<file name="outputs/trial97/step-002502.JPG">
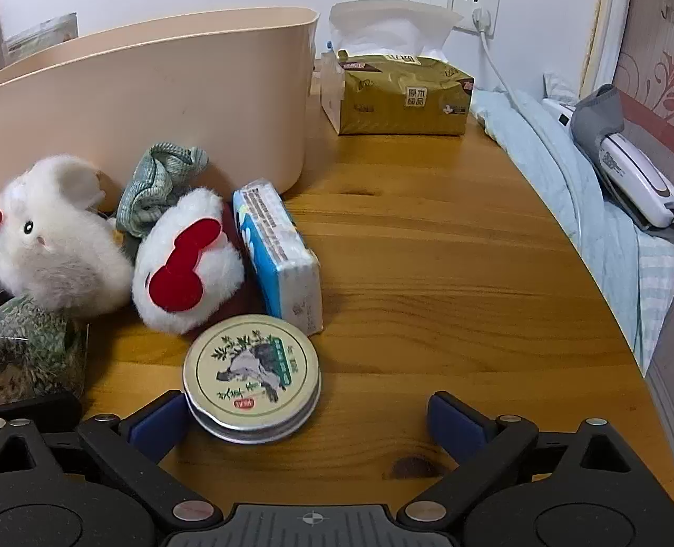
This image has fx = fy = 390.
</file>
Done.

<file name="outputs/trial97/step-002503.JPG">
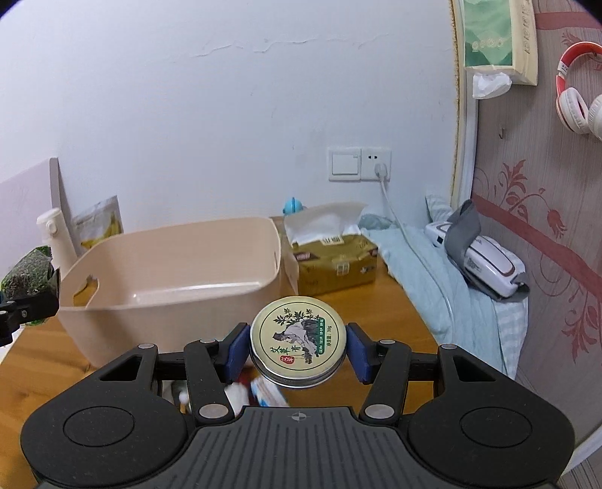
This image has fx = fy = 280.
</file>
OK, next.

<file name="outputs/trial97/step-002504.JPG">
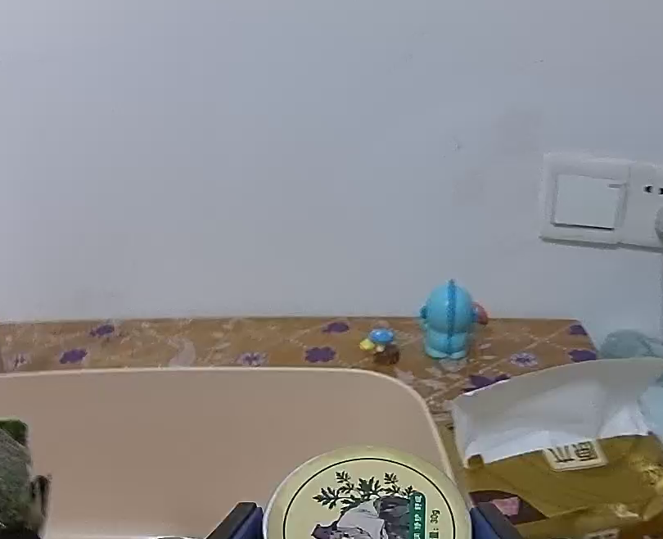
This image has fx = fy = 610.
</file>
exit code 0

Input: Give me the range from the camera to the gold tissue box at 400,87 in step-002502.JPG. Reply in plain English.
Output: That's 326 mm.
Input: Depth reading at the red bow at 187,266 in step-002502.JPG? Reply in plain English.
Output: It's roughly 137 mm from the lens.
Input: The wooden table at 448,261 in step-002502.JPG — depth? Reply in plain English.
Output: I'd estimate 229 mm.
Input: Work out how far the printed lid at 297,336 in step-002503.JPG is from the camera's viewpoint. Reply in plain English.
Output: It's about 126 mm away.
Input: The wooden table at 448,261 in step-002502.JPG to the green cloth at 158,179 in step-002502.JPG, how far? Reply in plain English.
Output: Just about 165 mm.
